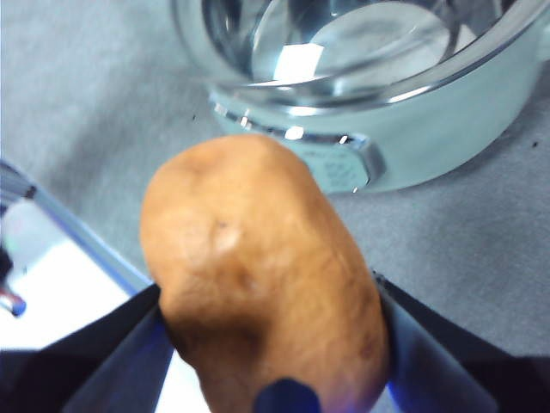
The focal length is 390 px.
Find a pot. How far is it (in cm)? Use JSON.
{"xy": [405, 129], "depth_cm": 21.0}
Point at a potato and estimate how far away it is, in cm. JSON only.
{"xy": [262, 268], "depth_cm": 8.4}
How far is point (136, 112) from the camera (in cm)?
42.7
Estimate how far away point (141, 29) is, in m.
0.466
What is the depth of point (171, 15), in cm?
25.4
